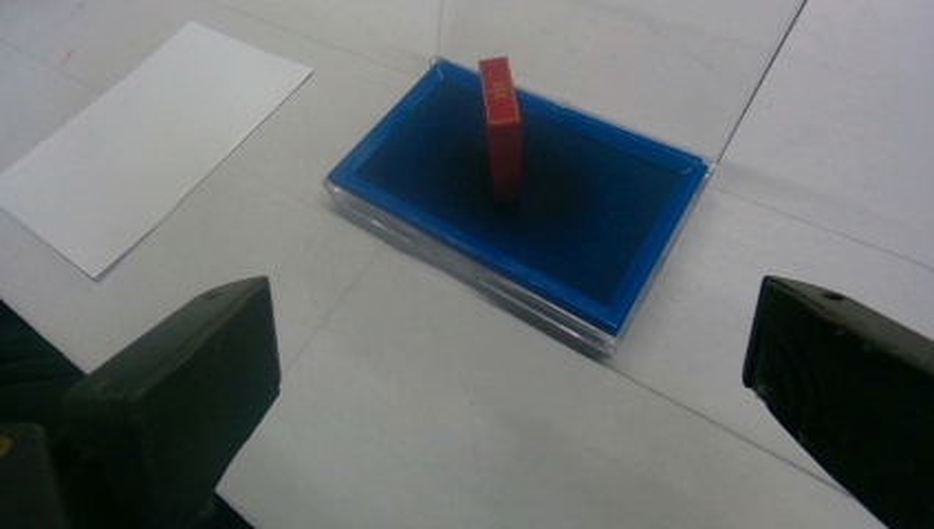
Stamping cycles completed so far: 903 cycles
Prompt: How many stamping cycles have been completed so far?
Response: 903 cycles

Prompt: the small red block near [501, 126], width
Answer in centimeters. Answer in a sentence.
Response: The real width of the small red block near [501, 126] is roughly 1.1 cm.

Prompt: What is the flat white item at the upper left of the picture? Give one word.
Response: Paper

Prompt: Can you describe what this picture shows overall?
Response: A small red block stands upright on a dark pad with a blue border, set in a clear plastic case on a pale surface. A blank white sheet lies off to the left. Two dark gripper fingers reach in from the lower corners.

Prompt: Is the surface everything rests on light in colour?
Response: Yes, the surface is a pale whitish colour.

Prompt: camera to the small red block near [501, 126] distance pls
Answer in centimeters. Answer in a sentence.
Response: The distance between the lens and the small red block near [501, 126] is 15.2 cm.

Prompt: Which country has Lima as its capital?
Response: Peru

